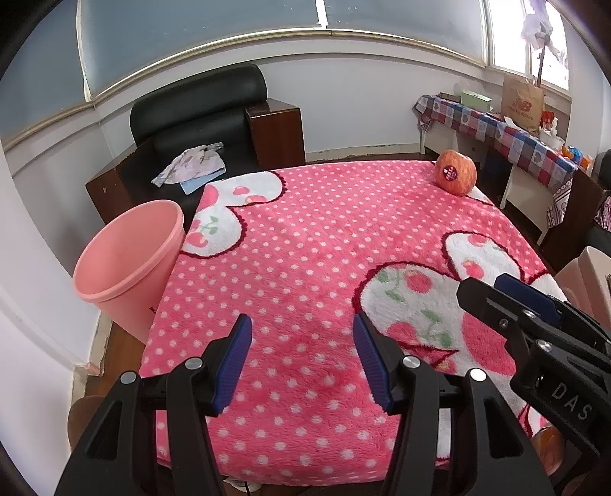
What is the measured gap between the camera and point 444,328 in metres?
0.183

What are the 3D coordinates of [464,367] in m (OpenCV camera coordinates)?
(0.136, 0.092, 0.150)

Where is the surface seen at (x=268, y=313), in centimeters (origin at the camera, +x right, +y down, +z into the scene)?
(-3.4, 5.2, 21.8)

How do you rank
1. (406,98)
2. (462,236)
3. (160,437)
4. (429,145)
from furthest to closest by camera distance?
(429,145)
(406,98)
(462,236)
(160,437)

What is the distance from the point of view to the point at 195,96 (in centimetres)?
94.8

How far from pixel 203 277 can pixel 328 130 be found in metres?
1.565

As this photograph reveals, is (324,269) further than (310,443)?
Yes

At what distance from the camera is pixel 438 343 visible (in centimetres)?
17.3

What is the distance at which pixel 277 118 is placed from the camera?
2.308 feet

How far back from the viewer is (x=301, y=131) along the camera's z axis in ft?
2.491

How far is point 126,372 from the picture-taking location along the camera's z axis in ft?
0.200

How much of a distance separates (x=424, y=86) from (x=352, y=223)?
186.5cm

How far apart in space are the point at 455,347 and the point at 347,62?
168.9cm

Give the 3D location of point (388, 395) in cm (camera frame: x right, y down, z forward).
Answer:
(2.8, 4.6, 6.6)

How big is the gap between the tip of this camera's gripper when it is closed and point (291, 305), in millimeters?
95

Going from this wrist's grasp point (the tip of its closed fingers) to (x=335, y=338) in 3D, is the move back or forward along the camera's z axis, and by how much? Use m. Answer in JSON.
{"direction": "forward", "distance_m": 0.062}

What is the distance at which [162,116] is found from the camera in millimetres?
939

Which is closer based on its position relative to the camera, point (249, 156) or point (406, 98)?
point (249, 156)

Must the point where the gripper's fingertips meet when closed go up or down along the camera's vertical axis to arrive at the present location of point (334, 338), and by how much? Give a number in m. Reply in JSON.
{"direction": "down", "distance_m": 0.034}

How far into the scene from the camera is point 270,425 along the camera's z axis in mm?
139

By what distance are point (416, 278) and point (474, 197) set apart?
0.237 meters

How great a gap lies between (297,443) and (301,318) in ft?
0.370

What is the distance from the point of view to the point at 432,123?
1.407 metres

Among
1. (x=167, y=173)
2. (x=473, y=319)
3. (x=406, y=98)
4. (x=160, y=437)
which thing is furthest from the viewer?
(x=406, y=98)

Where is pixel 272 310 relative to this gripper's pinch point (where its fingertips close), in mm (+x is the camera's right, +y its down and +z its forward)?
(-30, 15, 90)

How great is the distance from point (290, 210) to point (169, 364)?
25.6 cm

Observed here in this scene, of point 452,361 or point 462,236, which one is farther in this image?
point 462,236
